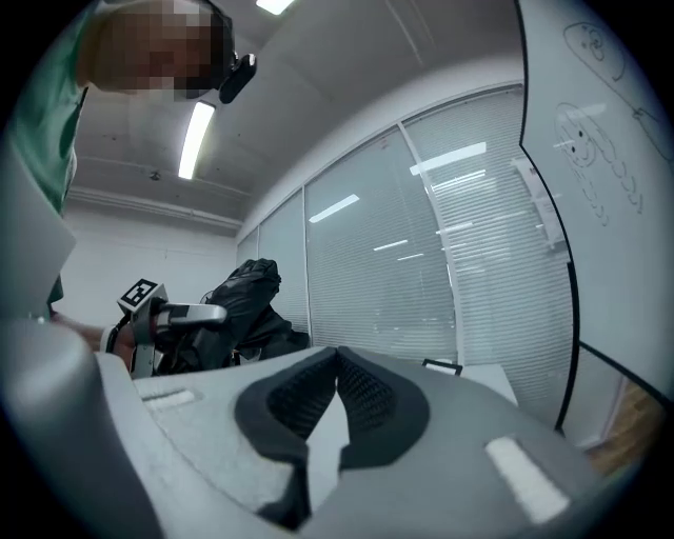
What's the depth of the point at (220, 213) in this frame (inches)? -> 105.7 inches
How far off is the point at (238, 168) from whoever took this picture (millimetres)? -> 2368 millimetres
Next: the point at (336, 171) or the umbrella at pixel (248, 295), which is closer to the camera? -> The umbrella at pixel (248, 295)
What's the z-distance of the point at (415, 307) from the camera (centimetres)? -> 81.5 centimetres
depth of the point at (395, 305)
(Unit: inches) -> 35.0 inches
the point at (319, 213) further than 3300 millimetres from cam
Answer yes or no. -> No
